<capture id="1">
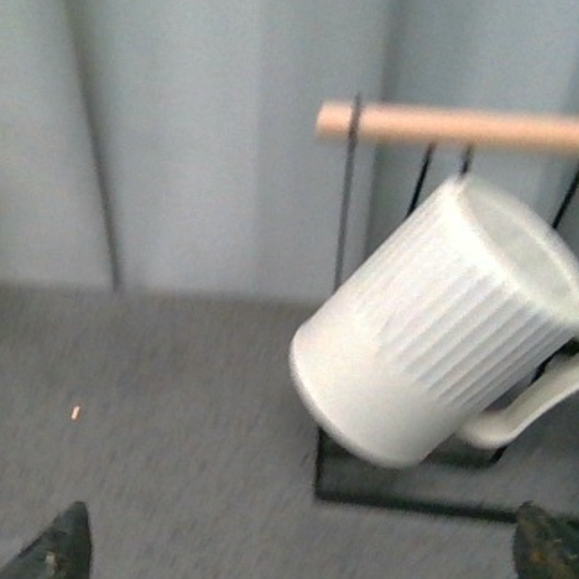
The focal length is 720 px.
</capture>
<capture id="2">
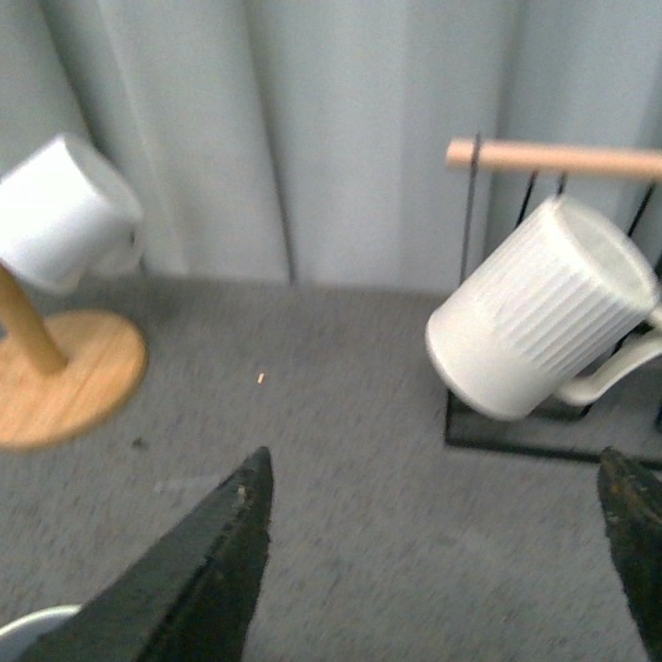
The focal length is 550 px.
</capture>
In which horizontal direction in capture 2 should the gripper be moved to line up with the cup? right
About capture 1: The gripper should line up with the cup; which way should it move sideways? right
